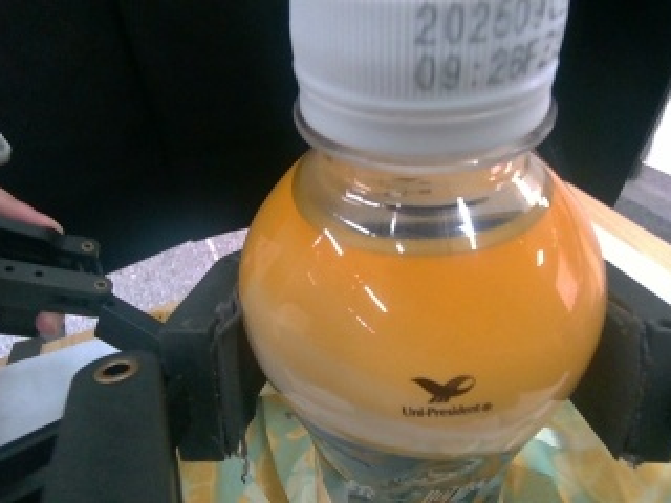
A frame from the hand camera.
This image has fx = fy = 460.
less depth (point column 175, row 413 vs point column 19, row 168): Point column 175, row 413
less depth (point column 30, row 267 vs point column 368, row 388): Point column 368, row 388
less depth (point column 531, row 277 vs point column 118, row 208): Point column 531, row 277
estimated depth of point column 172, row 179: 45.5 in
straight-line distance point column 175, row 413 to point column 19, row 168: 44.5 in
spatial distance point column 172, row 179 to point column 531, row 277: 46.8 in
